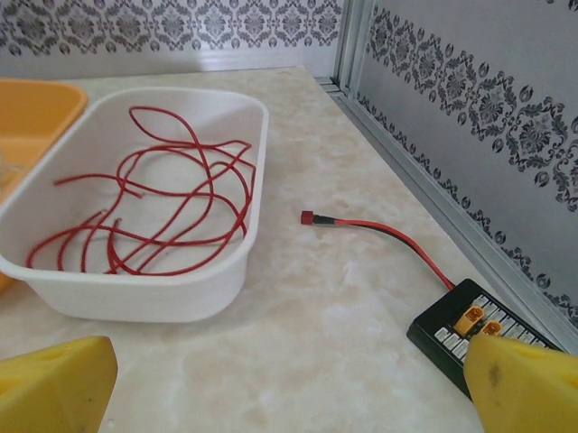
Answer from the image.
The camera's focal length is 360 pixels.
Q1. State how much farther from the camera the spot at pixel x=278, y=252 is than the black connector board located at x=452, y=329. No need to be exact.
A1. 6 cm

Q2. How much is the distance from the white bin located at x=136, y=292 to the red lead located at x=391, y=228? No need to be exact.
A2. 21 cm

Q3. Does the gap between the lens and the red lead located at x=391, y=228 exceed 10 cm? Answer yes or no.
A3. yes

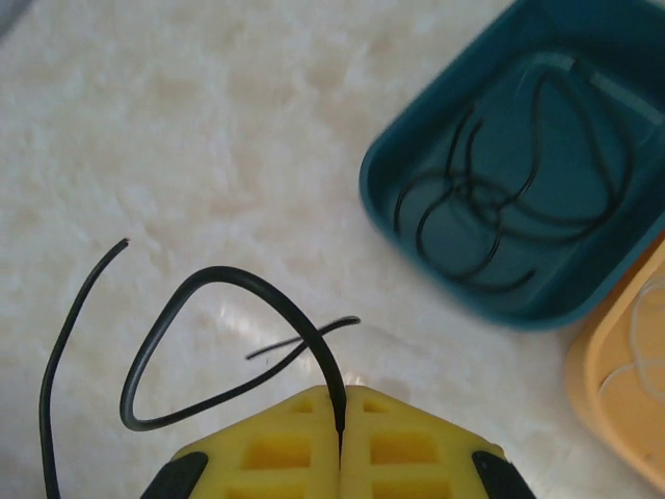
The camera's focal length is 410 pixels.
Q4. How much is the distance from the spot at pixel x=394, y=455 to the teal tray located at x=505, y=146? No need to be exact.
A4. 31 cm

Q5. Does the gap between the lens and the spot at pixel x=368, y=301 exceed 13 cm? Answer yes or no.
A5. yes

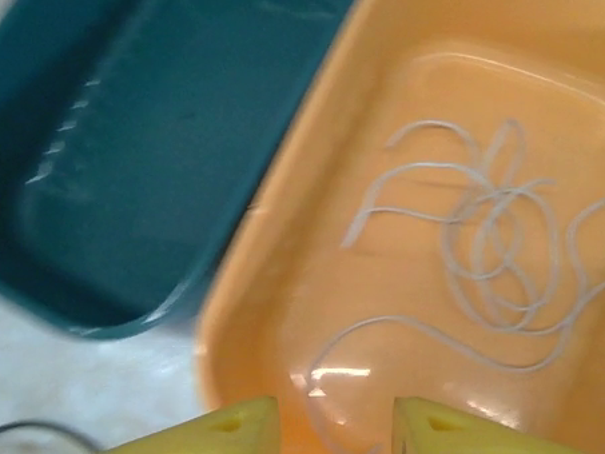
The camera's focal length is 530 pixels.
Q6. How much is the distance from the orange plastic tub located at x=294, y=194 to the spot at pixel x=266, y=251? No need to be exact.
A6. 3 cm

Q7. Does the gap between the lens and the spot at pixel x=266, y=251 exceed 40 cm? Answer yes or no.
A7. no

